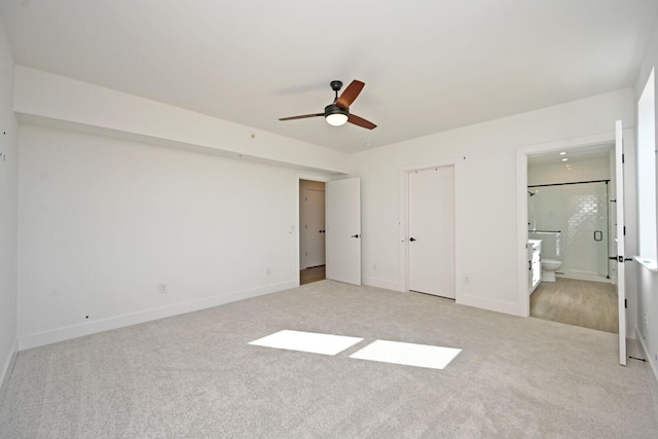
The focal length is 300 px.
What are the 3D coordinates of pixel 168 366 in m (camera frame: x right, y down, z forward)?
(-1.32, 1.21, 2.44)

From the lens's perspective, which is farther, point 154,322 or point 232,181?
point 232,181

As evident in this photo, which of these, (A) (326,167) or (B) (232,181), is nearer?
(B) (232,181)

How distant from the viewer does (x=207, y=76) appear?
8.91 ft

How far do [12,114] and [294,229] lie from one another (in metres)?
3.63

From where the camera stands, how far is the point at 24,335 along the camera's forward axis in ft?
9.14

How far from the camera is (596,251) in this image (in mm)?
5688

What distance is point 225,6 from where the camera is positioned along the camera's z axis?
1.83 m

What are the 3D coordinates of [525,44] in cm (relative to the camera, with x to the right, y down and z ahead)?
(148, -132, 223)

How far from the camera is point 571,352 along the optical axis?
2.66 metres

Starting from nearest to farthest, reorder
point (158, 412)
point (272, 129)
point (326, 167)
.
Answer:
point (158, 412) → point (272, 129) → point (326, 167)

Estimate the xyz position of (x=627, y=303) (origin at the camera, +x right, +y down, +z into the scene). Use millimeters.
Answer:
(3044, 859, 3025)

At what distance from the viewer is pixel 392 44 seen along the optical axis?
222 centimetres

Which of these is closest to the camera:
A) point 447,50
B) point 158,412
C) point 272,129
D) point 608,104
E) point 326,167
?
point 158,412

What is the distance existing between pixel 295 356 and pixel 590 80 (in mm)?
3779

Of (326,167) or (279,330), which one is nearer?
(279,330)

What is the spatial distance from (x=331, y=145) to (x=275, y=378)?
3.87 metres

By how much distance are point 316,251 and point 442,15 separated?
6.14m

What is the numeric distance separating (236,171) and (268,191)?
64 cm

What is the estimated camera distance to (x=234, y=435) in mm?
1670

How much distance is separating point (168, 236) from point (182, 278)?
0.58 metres

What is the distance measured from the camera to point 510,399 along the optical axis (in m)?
1.98

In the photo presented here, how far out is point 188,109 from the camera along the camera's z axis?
3.53 metres
